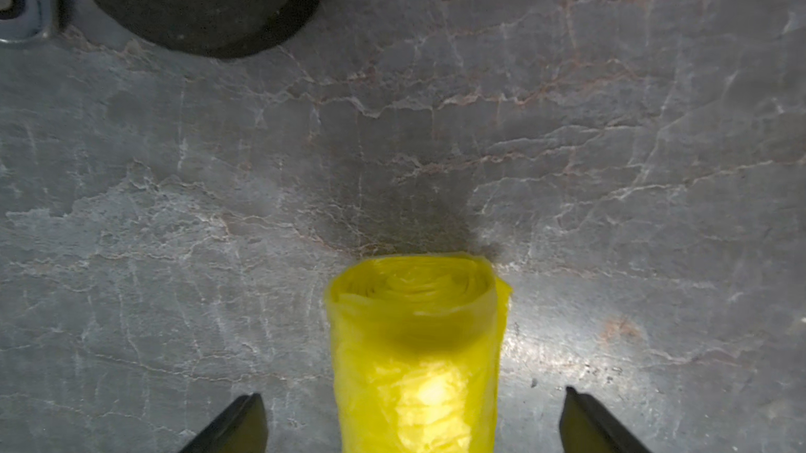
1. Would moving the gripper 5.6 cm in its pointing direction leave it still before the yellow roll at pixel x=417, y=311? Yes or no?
no
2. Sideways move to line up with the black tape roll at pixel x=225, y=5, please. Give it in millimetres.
left: 55 mm
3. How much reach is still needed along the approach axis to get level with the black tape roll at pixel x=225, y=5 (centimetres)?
6.1 cm
